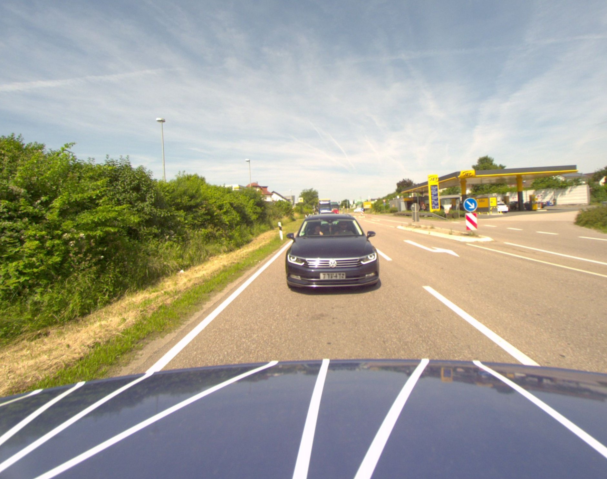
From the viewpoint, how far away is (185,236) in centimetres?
1254

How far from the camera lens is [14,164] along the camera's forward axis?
294 inches

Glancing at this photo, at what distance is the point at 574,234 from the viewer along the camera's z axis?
14033 millimetres

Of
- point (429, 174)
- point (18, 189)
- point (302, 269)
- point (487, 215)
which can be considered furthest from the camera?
point (429, 174)

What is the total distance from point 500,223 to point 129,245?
25.3 meters

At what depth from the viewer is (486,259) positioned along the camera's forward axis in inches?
333

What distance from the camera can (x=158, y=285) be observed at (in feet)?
29.9

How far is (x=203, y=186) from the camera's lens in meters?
18.0

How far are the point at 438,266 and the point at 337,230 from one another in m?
3.02

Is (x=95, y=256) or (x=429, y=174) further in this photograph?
(x=429, y=174)

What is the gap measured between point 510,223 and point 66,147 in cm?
2693

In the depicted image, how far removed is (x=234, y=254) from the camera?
1469cm

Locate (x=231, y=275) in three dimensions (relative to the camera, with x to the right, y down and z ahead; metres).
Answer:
(-1.83, 0.88, 7.85)

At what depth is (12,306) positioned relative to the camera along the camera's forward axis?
19.8 feet

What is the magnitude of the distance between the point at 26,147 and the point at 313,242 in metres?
8.34

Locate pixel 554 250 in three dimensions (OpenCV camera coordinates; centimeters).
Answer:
(875, 39, 958)

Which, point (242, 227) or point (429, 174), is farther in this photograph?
point (429, 174)

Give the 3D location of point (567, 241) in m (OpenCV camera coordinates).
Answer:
(11.21, 0.10, 11.62)

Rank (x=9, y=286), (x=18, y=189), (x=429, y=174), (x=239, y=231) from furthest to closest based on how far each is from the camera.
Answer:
1. (x=429, y=174)
2. (x=239, y=231)
3. (x=18, y=189)
4. (x=9, y=286)

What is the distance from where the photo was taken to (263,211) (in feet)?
83.5

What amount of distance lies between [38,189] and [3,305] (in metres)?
2.47

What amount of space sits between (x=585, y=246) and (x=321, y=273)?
1147cm

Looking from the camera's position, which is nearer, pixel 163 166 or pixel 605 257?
pixel 605 257
